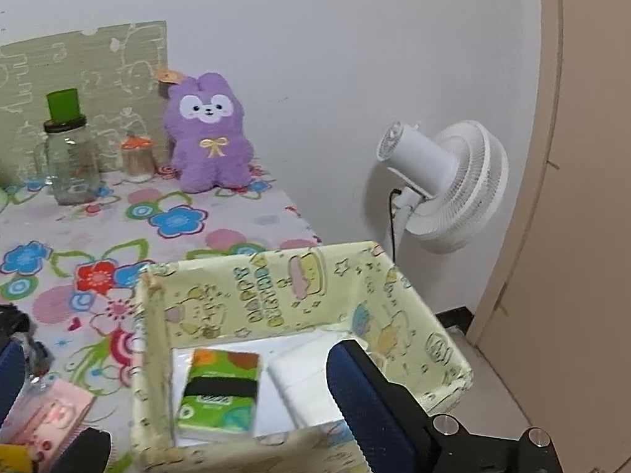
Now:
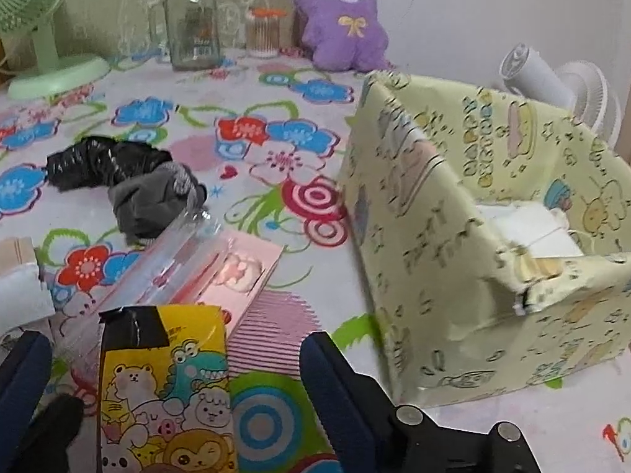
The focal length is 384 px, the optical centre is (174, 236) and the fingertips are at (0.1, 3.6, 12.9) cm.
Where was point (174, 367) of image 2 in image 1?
out of view
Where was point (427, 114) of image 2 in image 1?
[199, 288]
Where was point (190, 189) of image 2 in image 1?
[31, 354]
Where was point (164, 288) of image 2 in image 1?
[9, 427]
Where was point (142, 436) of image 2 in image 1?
out of view
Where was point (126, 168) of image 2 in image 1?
out of view
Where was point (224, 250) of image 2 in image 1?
[52, 398]
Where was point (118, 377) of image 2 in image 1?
out of view
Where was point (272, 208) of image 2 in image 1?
[99, 356]
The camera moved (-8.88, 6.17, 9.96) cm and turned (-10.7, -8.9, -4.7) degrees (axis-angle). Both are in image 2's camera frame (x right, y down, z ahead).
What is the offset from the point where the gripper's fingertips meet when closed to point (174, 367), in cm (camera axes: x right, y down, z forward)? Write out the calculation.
In image 1: out of view, so can't triangulate
Depth: about 13.3 cm
Right of the camera: about 0.0 cm
Down from the camera: about 4.8 cm
From the fingertips = (right, down, depth) - fingertips = (0.0, 4.8, 13.3) - (0.1, 3.6, 12.9) = (-0.1, 1.2, 0.4) cm
If I closed now, would that point be between the fingertips? maybe
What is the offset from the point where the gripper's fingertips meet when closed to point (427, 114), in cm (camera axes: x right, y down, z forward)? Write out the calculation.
In image 1: (199, 288)
Lens distortion: too large to triangulate
Depth: about 18.5 cm
Right of the camera: about 15.2 cm
Down from the camera: about -7.3 cm
From the fingertips = (right, down, depth) - fingertips = (15.2, -7.3, 18.5) - (0.1, 3.6, 12.9) = (15.1, -10.9, 5.6) cm
If I closed now, would that point be between the fingertips? no
